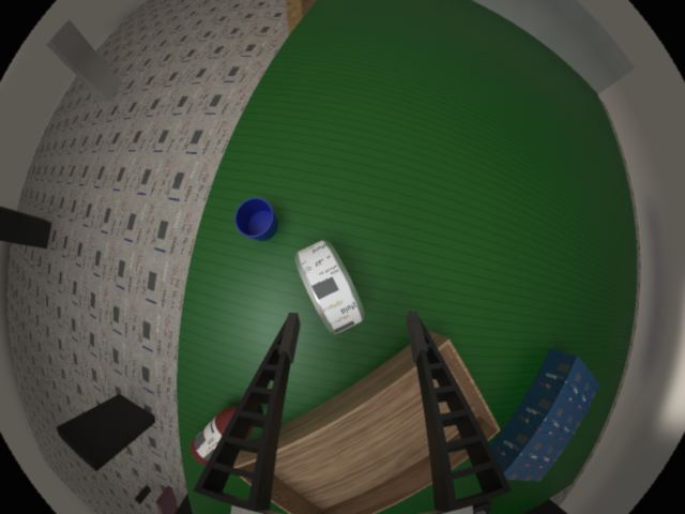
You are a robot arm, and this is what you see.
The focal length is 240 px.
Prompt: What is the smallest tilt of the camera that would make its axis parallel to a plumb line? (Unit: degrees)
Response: roughly 7°

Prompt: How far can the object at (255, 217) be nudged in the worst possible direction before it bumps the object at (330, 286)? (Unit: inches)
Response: roughly 1.5 inches

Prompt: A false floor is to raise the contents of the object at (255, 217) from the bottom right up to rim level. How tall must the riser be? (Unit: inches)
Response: roughly 1.5 inches

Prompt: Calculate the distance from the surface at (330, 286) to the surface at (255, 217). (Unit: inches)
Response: roughly 5.5 inches

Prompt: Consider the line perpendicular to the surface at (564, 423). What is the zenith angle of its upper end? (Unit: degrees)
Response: roughly 0°

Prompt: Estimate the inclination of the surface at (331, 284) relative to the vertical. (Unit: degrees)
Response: roughly 86°

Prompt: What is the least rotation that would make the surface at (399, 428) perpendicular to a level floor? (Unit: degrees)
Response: roughly 90°

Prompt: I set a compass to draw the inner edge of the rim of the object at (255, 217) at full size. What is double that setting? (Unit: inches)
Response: roughly 1.5 inches

